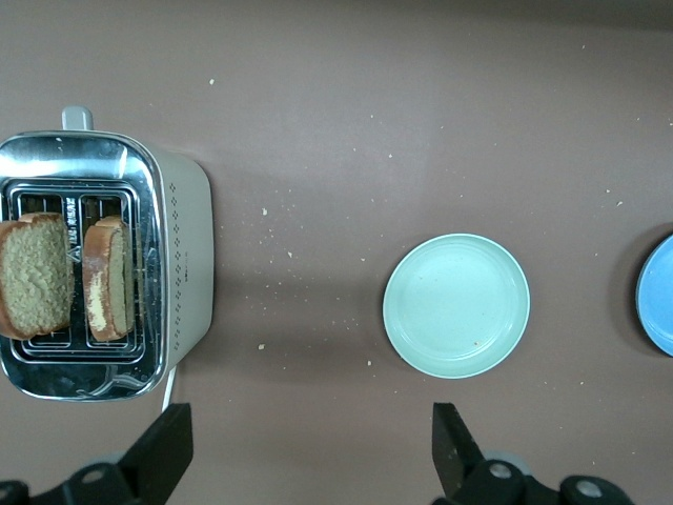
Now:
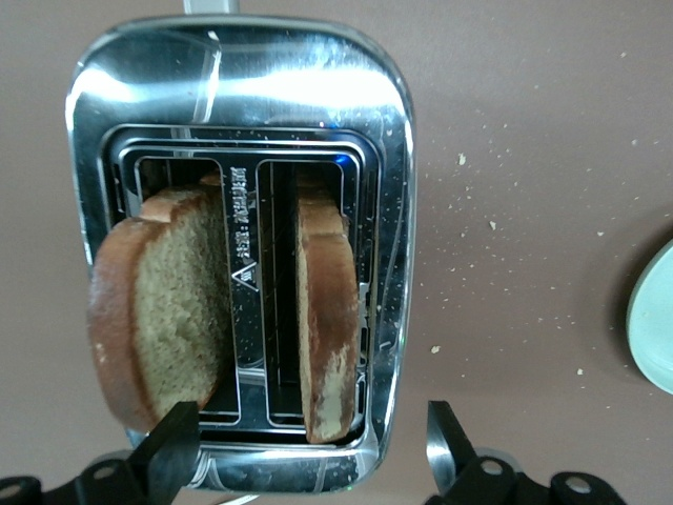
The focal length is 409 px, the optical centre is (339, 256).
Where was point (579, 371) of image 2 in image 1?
[369, 363]
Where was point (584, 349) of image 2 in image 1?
[368, 345]
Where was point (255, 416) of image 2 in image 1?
[79, 340]
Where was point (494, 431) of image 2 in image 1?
[315, 416]
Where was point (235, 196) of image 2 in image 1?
[68, 211]
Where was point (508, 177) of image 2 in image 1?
[296, 222]
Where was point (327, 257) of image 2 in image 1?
[97, 232]
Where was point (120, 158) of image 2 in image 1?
[11, 193]
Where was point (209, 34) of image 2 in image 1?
[57, 139]
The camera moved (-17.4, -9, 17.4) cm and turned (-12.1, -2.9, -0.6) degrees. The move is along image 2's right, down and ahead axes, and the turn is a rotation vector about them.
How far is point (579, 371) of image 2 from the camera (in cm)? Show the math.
Match in image 1: (369, 363)
Lens distortion: small
With the camera's turn undone = (369, 363) rotated by (12.1, 2.9, 0.6) degrees = (388, 275)
Shift in x = 388 - 579 = -191 px
Pixels from centre = 388 - 339 = 49 px
Depth = (focal length × move right - pixels from centre × move ahead) / shift = (409 × (-17.4) - 49 × 17.4) / (-191) = (-7116.6 - 852.6) / (-191) = -7969.2 / (-191) = 41.7 cm
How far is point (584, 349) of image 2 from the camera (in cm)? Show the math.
Match in image 1: (368, 345)
Lens distortion: small
With the camera's turn undone = (368, 345) rotated by (12.1, 2.9, 0.6) degrees = (388, 258)
Shift in x = 388 - 584 = -196 px
Pixels from centre = 388 - 339 = 49 px
Depth = (focal length × move right - pixels from centre × move ahead) / shift = (409 × (-17.4) - 49 × 17.4) / (-196) = (-7116.6 - 852.6) / (-196) = -7969.2 / (-196) = 40.7 cm
